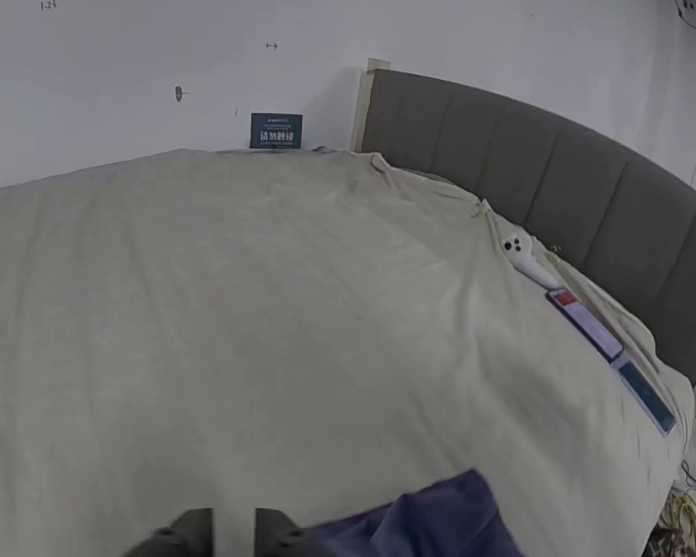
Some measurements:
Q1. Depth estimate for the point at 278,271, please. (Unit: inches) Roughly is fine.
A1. 18 in.

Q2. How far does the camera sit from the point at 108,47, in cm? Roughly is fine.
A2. 71 cm.

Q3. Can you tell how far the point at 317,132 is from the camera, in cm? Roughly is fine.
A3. 123 cm.

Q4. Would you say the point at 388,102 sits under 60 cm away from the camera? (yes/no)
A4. No.

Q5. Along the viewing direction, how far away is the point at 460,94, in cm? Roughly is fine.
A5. 89 cm.

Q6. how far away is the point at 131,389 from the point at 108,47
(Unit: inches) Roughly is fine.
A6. 36 in.

